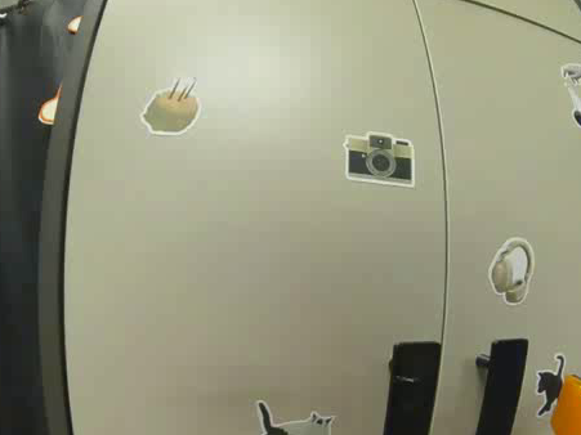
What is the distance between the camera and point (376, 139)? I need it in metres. 0.275 metres
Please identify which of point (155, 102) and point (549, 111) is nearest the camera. point (155, 102)
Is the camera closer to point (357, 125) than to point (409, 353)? no
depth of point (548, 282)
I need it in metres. 0.276 metres
